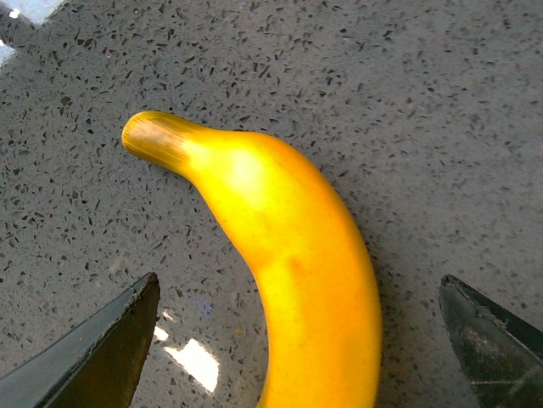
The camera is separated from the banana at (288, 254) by 91 millimeters.
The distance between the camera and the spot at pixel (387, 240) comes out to 129 millimeters.
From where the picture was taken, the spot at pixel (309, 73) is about 119 millimeters away.
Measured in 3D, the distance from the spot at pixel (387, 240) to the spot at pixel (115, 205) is 102 millimeters.
